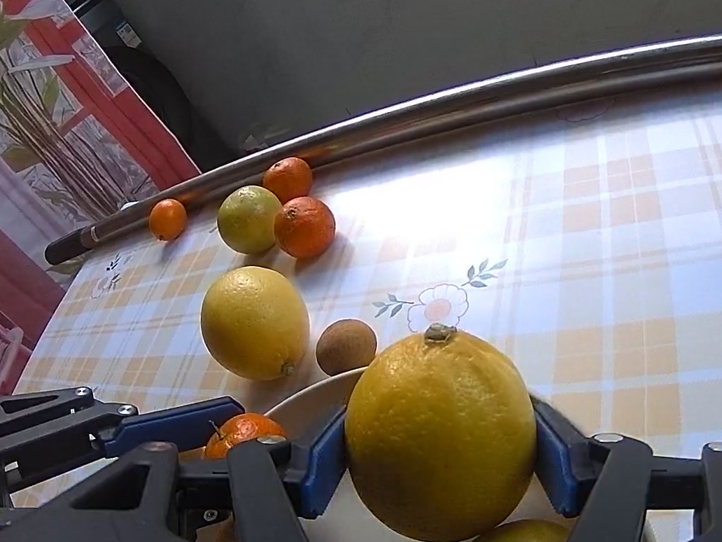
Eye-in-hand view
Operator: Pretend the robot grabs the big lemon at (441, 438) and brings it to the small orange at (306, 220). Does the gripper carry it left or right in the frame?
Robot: left
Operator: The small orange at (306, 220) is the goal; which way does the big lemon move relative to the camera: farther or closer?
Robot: farther
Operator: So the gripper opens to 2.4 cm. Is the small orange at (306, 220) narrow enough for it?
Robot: Nope
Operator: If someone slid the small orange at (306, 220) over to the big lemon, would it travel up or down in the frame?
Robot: down
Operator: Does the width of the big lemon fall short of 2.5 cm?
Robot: Nope
